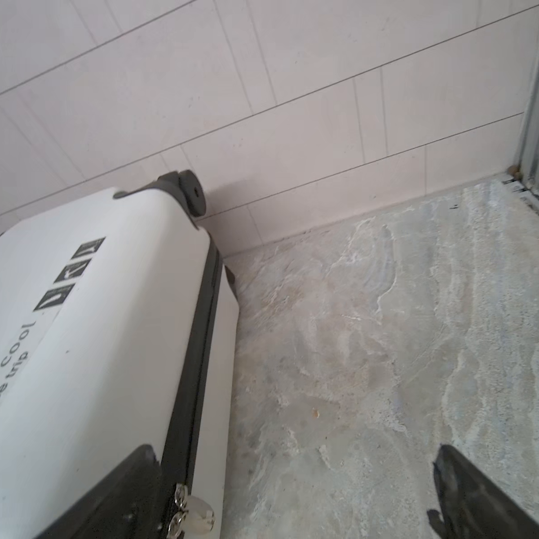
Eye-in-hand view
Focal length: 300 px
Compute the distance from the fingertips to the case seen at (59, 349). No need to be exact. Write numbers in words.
Seventeen centimetres

